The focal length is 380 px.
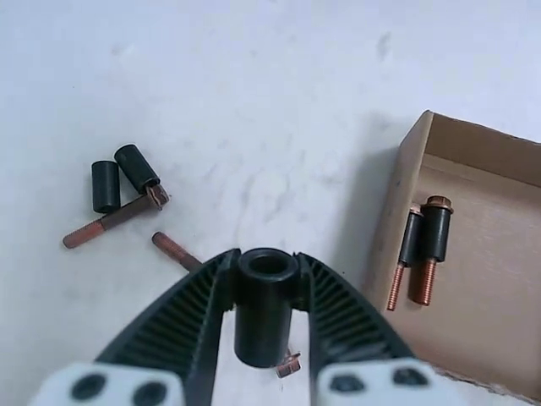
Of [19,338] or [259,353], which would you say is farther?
[19,338]

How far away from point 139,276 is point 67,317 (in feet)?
0.17

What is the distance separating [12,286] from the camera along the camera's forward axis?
254 millimetres

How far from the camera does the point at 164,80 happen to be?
0.989ft

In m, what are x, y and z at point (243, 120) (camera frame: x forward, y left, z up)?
(0.294, 0.026, 0.064)

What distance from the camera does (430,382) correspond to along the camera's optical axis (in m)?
0.07

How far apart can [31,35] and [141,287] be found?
231 millimetres

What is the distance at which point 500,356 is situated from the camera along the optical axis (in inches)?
9.76

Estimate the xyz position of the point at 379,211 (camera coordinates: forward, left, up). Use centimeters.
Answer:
(27.7, -7.3, -0.6)

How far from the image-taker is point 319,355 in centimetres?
8.5

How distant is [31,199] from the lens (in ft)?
0.89

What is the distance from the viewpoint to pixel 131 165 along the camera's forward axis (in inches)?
10.48

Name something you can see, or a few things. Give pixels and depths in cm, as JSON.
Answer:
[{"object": "loose bolts", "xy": [111, 222], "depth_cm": 26.1}, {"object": "black sleeve", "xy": [265, 326], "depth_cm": 12.3}, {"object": "counter", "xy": [254, 85], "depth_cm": 30.3}]

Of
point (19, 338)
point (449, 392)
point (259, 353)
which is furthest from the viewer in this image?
point (19, 338)

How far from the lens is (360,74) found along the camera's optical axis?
310mm

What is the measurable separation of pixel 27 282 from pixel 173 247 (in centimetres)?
10.0

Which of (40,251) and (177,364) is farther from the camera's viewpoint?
(40,251)

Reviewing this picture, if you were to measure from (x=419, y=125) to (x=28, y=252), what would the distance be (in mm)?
276
